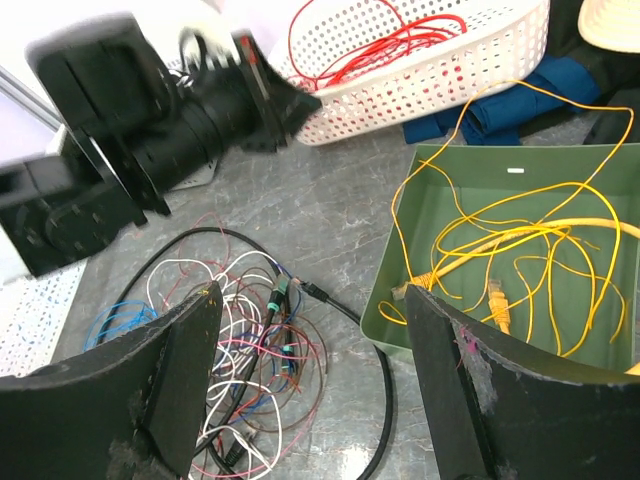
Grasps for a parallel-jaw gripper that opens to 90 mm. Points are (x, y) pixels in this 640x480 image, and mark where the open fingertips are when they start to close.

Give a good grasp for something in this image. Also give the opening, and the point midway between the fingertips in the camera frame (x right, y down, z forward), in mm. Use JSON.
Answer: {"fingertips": [[469, 307], [519, 297]], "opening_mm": 42, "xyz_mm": [154, 54, 340]}

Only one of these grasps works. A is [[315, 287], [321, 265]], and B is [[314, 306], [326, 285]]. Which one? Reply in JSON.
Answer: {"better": "B", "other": "finger_hits_object"}

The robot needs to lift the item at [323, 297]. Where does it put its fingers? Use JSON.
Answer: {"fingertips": [[316, 310], [331, 284]]}

